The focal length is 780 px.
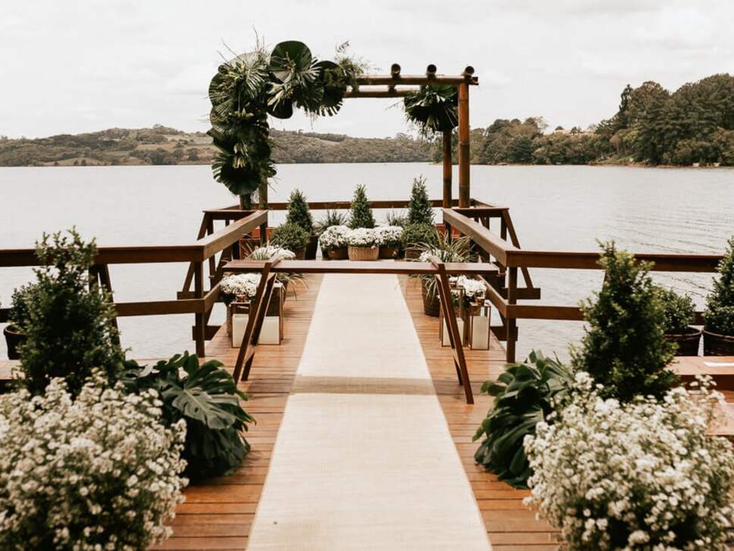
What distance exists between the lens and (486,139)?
35272 millimetres

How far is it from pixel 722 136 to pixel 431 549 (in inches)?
1741

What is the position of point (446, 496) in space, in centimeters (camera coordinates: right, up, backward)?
(37, -102, -361)

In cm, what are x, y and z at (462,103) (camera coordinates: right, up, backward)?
(128, 231, -1053)

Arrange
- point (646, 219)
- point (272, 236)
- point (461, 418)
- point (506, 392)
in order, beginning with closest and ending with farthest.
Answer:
point (506, 392)
point (461, 418)
point (272, 236)
point (646, 219)

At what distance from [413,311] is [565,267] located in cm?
297

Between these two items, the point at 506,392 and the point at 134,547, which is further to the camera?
the point at 506,392

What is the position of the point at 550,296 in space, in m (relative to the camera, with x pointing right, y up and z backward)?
(5.61, -0.63, -23.88)

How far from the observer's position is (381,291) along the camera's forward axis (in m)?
9.51

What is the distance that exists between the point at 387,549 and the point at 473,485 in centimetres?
77

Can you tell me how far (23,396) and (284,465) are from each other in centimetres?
150

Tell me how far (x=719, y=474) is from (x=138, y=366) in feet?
8.89

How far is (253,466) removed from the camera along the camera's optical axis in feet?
13.0

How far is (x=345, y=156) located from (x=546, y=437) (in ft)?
68.0

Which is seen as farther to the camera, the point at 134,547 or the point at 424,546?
the point at 424,546

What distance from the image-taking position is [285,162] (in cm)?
1312

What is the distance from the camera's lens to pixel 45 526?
98.2 inches

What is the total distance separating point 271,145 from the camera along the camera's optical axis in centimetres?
989

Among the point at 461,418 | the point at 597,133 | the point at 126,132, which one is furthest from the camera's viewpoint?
the point at 597,133

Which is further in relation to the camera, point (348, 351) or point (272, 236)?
point (272, 236)

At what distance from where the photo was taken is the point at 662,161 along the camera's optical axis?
45.2 metres

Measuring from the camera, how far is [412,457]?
4095 millimetres

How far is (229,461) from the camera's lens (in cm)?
384
